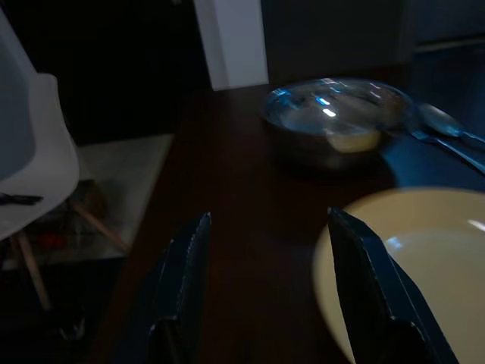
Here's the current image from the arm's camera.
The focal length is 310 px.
From the image, the width of the steel bowl is estimated at 14.0cm.
The camera sees the spoon located at (x=436, y=119) at a depth of 39.1cm.
Between the spoon located at (x=436, y=119) and the steel bowl located at (x=329, y=124), the distance is 14.2cm.
